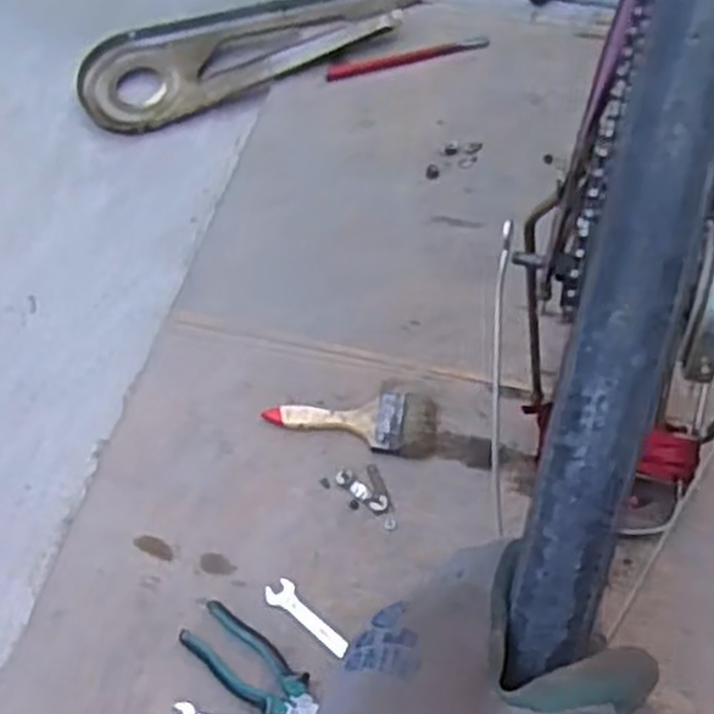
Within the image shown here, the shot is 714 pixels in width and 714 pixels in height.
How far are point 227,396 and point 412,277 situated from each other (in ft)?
0.885

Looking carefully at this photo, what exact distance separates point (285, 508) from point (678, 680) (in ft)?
1.337

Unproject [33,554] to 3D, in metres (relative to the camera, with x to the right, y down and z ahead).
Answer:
(-0.341, 0.209, 0.958)

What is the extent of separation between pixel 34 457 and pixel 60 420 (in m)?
0.051

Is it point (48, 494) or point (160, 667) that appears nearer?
point (160, 667)

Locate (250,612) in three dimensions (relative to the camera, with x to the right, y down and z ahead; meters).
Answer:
(-0.103, 0.247, 0.878)

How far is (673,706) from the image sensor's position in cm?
80.0

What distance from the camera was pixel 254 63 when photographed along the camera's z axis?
4.368 feet

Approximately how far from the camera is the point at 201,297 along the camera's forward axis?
112.4cm

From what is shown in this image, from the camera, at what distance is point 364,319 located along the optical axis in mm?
1082

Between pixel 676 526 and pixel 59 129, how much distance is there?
975 millimetres

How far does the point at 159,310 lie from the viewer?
1.125m

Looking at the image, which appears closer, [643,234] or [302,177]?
[643,234]

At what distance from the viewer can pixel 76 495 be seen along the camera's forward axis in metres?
1.002

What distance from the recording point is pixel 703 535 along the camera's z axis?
0.895 m

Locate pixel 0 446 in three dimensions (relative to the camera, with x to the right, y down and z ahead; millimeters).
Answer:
(-400, 101, 1027)

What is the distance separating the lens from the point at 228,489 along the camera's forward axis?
0.954 meters

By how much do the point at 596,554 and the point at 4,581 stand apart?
2.590 ft

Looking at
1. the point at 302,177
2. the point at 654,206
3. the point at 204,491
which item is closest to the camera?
the point at 654,206

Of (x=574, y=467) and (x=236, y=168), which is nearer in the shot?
(x=574, y=467)

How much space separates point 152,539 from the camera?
0.928m

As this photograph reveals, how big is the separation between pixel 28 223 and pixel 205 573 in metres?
0.577

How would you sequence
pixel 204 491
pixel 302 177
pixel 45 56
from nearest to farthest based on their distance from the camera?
1. pixel 204 491
2. pixel 302 177
3. pixel 45 56
